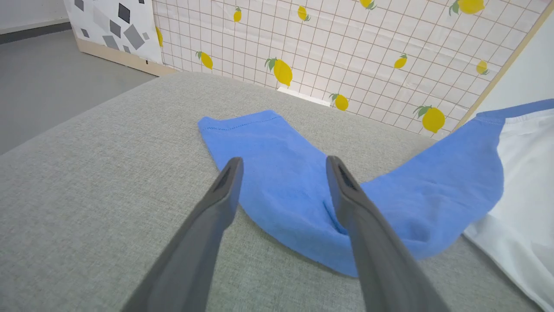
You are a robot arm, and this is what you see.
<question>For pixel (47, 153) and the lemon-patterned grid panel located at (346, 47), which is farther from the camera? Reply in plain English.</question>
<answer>the lemon-patterned grid panel located at (346, 47)</answer>
